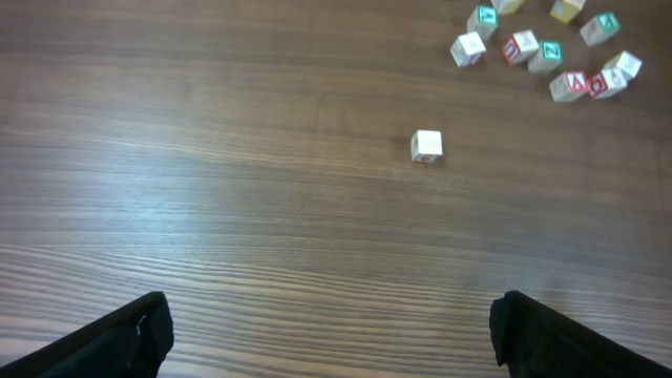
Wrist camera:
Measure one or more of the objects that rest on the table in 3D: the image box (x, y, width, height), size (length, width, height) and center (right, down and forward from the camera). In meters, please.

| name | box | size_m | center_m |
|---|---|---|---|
| white letter cube | [411, 130, 32, 33] | [0.031, 0.031, 0.031] | [0.110, -0.049, 0.425] |
| white letter cube | [450, 32, 36, 35] | [0.035, 0.031, 0.031] | [0.180, -0.189, 0.468] |
| white letter cube | [549, 71, 40, 31] | [0.034, 0.032, 0.030] | [0.321, -0.140, 0.469] |
| white letter cube | [528, 41, 35, 33] | [0.033, 0.032, 0.030] | [0.293, -0.185, 0.478] |
| white letter cube | [502, 30, 37, 35] | [0.036, 0.032, 0.030] | [0.258, -0.198, 0.478] |

